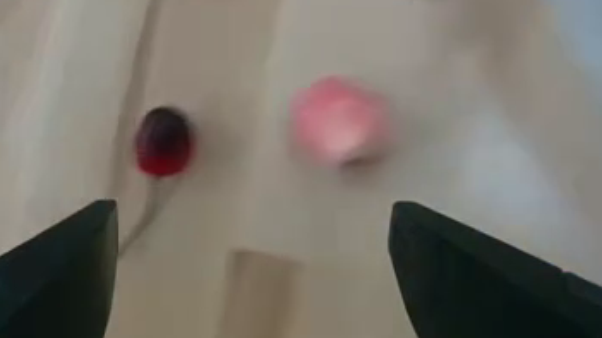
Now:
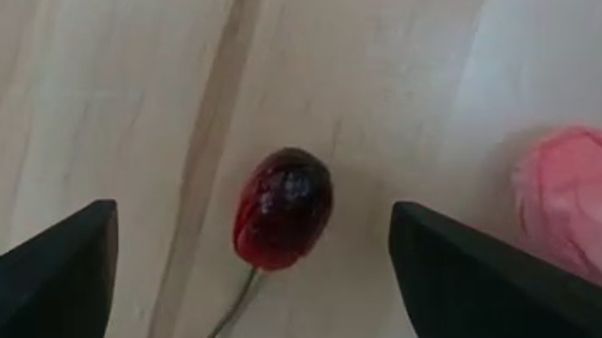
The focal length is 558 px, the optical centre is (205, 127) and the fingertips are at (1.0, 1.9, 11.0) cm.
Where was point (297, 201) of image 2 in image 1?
[167, 129]
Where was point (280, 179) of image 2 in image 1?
[155, 119]
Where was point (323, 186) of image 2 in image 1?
[185, 123]
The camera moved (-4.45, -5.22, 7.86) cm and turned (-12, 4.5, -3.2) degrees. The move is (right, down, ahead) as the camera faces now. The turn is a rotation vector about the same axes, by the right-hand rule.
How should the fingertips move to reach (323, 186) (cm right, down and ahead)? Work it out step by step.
Match in image 1: (185, 123)
Lens distortion: small
Corrected for the turn = (185, 123) rotated by (12, -4.5, 3.2) degrees = (143, 1)
Parallax in y = 1 - 186 = -185 px
Pixels from centre = 1 - 127 = -126 px
Depth = (focal length * move down - pixels from centre * move ahead) / parallax = (558 * (-5.22) - (-126) * 7.86) / (-185) = (-2912.76 - (-990.36)) / (-185) = -1922.4 / (-185) = 10.4 cm
Right of the camera = (x - centre x) * depth / focal length = (323 - 205) * 10.4 / 558 = 2.2 cm
Down from the camera = (y - centre y) * depth / focal length = (186 - 127) * 10.4 / 558 = 1.1 cm
From the fingertips = (right, down, depth) - fingertips = (2.2, 1.1, 10.4) - (1.0, 1.9, 11.0) = (1.2, -0.8, -0.6) cm
Is that point where the fingertips would close? yes
